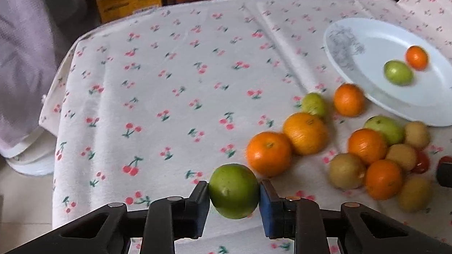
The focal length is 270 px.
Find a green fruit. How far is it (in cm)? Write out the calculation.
Position in the image: (232, 187)
Edge pixels: (233, 164), (233, 219)
Span in pixels = 219 − 164 = 55 px
Actual span ≈ 3.0 cm
Distance from the camera = focal length × actual span / span in pixels = 270 × 3.0 / 55 = 14.7 cm
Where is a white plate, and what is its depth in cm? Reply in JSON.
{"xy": [359, 47], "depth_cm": 31.1}
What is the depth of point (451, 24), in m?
0.342
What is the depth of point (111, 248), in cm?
6.9
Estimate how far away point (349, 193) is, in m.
0.187
